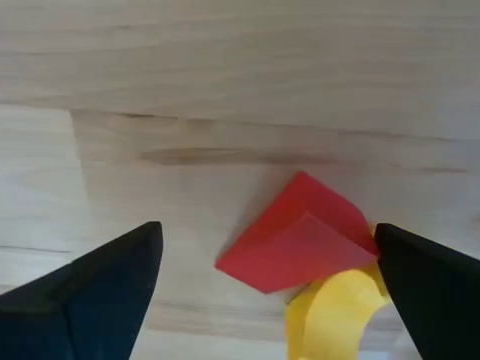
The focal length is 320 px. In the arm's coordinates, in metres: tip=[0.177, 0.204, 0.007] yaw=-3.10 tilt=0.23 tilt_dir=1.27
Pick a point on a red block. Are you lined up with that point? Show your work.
Red block: pixel (294, 245)
Where the gripper would land: (271, 222)
Error right in the picture ≈ 0.009 m
Error up in the picture ≈ -0.005 m
Picture right, in the arm's axes = (cos(yaw), sin(yaw)) = (cos(-3.10), sin(-3.10)) = (-0.999, -0.042)
Picture up, in the arm's axes = (-sin(yaw), cos(yaw)) = (0.042, -0.999)
Move = error right × picture right + error up × picture up = 0.009 × (-0.999, -0.042) + (-0.005) × (0.042, -0.999) = (-0.009, 0.005) m
New position = tip + move = (0.177, 0.204) + (-0.009, 0.005) = (0.168, 0.209) m
Length of the move = √((-0.009)² + 0.005²) = 0.010 m
Lined up (within 0.02 m)? 0.010 < 0.02, so yes
